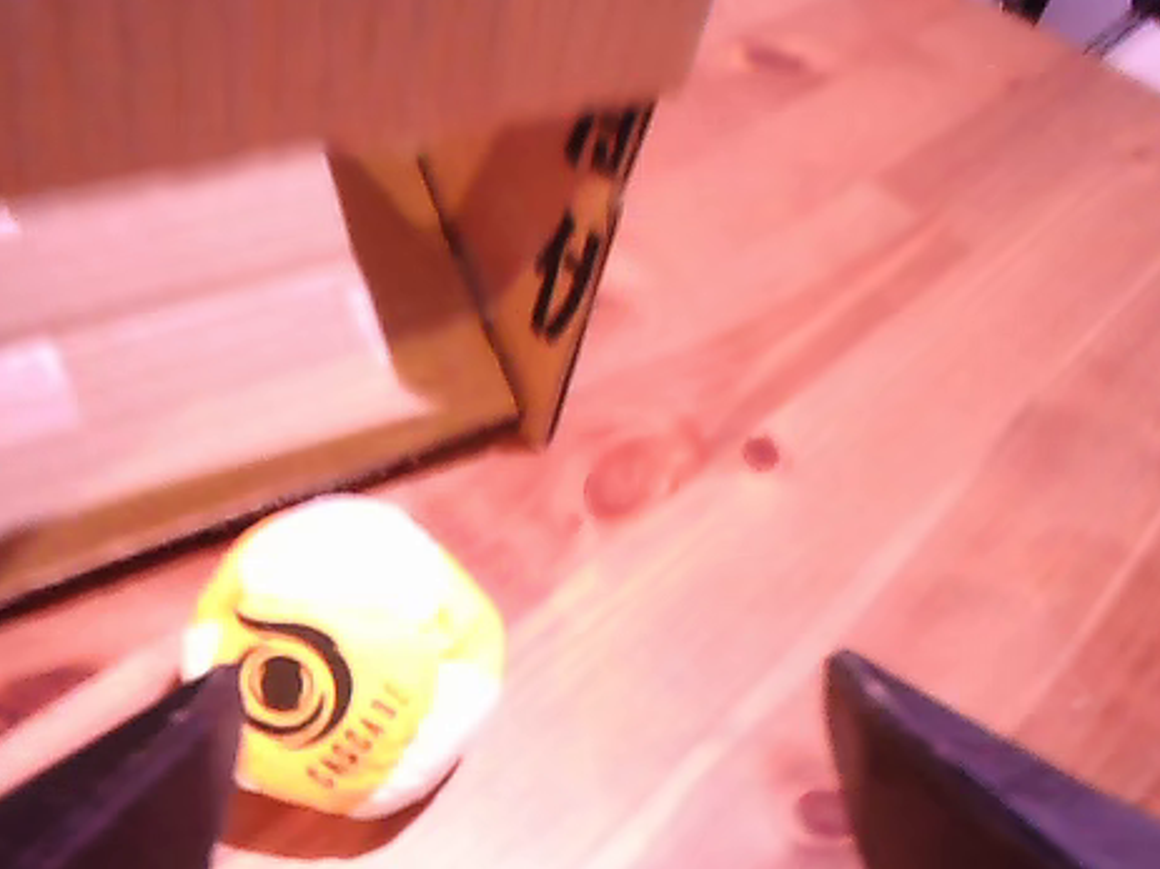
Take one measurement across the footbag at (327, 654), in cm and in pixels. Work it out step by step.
Real size ≈ 5.5 cm
Opposite edges: (227, 554), (449, 775)
Size in the image = sqrt((449 - 227)^2 + (775 - 554)^2) = 313 px
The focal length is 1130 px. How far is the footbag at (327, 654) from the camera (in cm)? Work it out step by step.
Depth = focal length * real size / size in the image = 1130 * 5.5 / 313 = 19.9 cm
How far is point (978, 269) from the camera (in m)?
0.388
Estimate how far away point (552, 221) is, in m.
0.257
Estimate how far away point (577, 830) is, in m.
0.225
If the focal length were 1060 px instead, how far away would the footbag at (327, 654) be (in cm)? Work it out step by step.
Depth = focal length * real size / size in the image = 1060 * 5.5 / 313 = 18.6 cm
